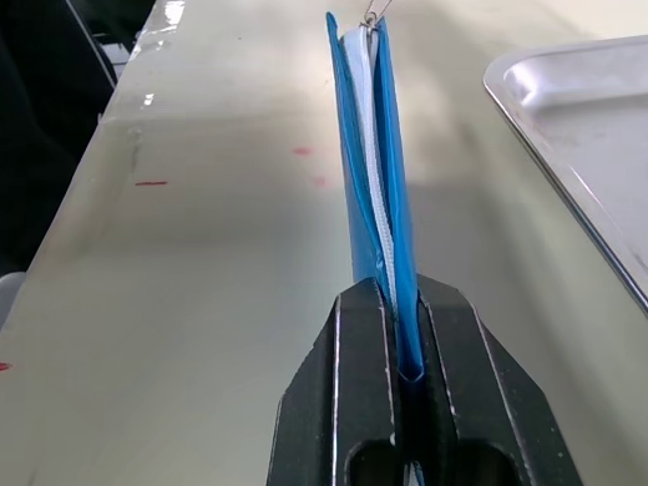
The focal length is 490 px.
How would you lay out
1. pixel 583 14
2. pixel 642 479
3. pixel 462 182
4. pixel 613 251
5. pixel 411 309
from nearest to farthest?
pixel 411 309
pixel 642 479
pixel 613 251
pixel 462 182
pixel 583 14

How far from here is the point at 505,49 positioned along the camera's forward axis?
341 millimetres

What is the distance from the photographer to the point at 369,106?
0.12 metres

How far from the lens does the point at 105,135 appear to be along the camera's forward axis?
0.961 feet

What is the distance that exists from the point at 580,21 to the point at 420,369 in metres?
0.40

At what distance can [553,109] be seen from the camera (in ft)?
0.89

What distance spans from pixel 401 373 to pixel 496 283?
125mm

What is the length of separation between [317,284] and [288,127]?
0.409 ft

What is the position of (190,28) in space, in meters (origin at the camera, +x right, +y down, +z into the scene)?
(-0.111, -0.179, 0.415)

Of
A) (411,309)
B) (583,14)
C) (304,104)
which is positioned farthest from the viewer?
(583,14)

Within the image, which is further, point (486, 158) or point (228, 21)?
point (228, 21)

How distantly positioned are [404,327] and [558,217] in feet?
0.53

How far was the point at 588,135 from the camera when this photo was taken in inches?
10.06

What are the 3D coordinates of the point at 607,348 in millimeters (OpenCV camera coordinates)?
(95, 35, 158)

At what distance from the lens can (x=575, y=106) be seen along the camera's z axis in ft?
0.90

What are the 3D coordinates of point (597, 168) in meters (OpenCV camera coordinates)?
(0.134, -0.036, 0.233)

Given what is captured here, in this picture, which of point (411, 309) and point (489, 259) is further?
point (489, 259)

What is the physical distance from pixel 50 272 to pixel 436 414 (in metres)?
0.20

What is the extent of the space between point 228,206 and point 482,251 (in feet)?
0.38

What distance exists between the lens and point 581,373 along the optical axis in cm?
15.2

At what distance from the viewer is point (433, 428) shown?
62 millimetres

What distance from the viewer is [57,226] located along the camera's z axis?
23.2 centimetres

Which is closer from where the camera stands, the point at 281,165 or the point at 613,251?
the point at 613,251
